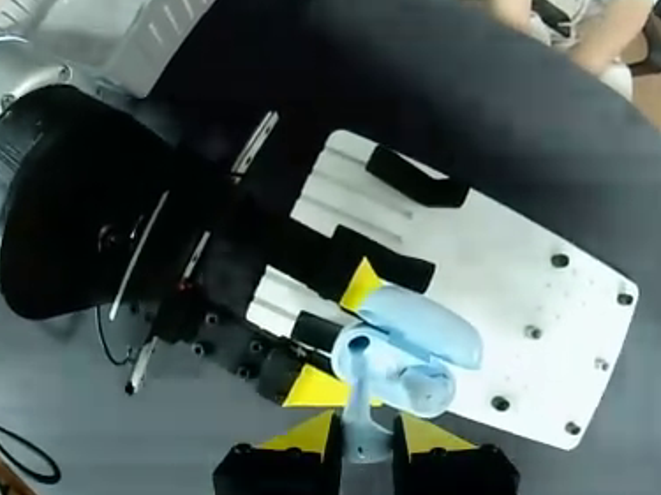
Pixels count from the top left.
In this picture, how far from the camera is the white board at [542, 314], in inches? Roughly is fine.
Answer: That's 10 inches.
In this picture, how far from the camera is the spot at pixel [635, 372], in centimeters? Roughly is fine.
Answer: Roughly 25 centimeters from the viewpoint.
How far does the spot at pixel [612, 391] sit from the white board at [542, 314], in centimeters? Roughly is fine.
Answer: 12 centimeters or so.
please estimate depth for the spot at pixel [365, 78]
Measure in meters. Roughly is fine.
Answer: Its depth is about 0.28 meters.
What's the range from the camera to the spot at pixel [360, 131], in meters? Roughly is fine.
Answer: I'd estimate 0.28 meters.
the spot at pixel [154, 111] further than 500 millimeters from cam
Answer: no
